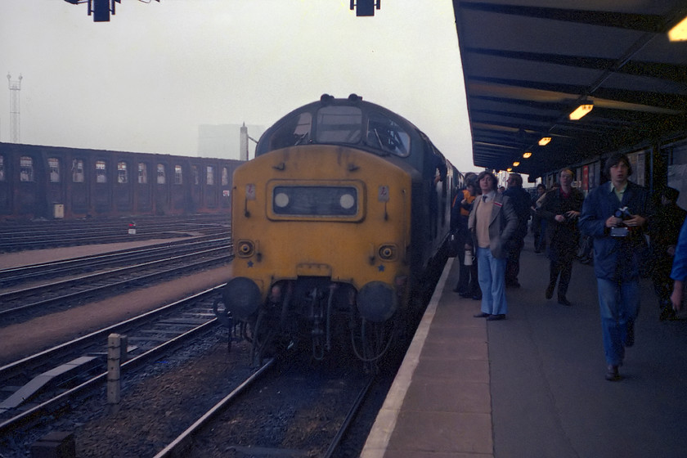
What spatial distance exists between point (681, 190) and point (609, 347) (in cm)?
508

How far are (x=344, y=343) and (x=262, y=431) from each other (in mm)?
1428

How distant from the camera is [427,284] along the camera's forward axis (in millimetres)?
9227

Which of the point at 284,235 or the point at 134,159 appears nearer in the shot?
the point at 284,235

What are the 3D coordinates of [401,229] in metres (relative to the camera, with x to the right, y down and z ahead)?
(0.61, 0.00, 6.32)

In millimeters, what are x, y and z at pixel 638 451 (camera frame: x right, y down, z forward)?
(1821, 1376, 3717)

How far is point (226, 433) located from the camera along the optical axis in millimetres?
5559

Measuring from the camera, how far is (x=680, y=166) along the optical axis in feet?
29.6

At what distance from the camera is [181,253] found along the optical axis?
65.5 ft

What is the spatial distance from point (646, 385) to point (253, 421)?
352cm

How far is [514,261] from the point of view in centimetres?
1008

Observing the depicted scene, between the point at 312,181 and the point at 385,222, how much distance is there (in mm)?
907

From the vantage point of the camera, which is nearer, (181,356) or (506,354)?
(506,354)

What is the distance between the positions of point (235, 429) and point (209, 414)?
0.32 m

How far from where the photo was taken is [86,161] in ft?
125

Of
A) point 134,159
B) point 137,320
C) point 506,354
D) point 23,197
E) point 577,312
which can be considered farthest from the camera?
point 134,159

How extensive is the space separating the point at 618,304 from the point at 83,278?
12191 mm

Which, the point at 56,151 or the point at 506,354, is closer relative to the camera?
the point at 506,354

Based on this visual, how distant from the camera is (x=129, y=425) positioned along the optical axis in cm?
582

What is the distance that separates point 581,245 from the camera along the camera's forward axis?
46.0 ft

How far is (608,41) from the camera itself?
6582 mm

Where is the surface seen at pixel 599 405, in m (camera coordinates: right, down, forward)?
(1.93, 1.33, 4.53)

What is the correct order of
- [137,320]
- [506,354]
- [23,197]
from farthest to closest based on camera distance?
[23,197], [137,320], [506,354]
